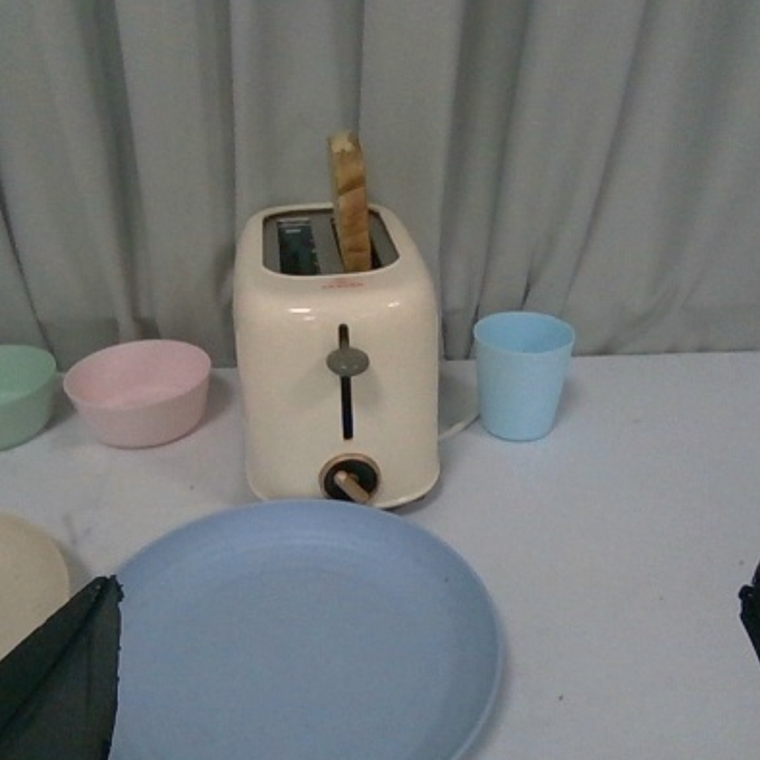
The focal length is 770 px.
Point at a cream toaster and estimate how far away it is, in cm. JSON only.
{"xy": [336, 350], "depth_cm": 44.9}
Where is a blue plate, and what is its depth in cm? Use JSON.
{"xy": [311, 645], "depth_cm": 43.0}
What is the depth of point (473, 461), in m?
0.589
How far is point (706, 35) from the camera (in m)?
0.572
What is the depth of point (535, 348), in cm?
63.2
